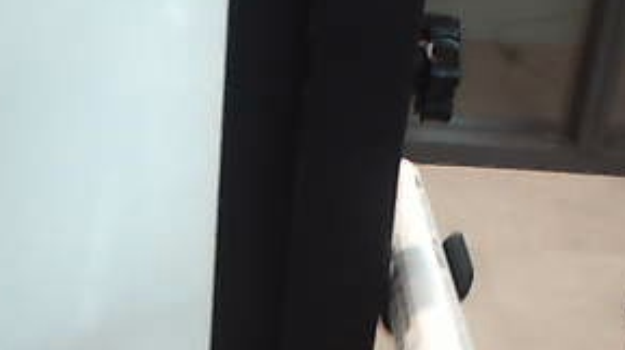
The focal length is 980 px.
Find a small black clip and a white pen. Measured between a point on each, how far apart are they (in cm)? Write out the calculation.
Small black clip: pixel (440, 68), depth: about 19.1 cm
White pen: pixel (431, 331), depth: about 18.9 cm
Difference in the image plane: about 5.1 cm
Depth difference = 19.1 - 18.9 = 0.2 cm
Straight-line distance = sqrt(difference in the image plane^2 + depth difference^2) = sqrt(5.1^2 + 0.2^2) = 5.1 cm
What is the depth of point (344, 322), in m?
0.208
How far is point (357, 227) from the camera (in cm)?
19.7
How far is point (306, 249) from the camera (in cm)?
20.0
